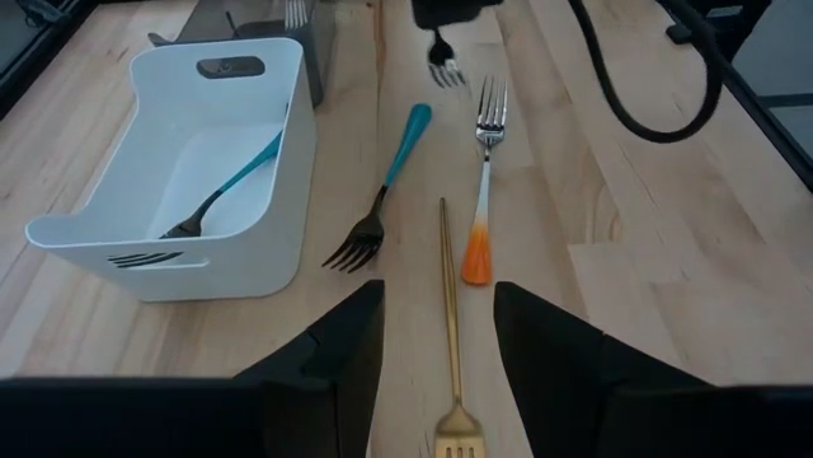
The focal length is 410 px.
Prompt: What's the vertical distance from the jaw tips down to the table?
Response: 152mm

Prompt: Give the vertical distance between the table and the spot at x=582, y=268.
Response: 0mm

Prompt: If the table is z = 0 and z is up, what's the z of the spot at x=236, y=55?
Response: 71mm

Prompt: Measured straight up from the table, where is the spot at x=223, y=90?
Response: 42mm

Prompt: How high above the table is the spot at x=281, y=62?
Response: 64mm

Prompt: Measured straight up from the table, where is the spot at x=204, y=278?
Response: 35mm

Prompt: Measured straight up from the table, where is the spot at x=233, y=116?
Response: 15mm

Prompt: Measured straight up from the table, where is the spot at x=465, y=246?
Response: 0mm

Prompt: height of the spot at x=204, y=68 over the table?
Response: 63mm

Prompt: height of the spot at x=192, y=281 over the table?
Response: 32mm

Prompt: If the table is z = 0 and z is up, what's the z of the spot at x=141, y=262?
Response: 59mm

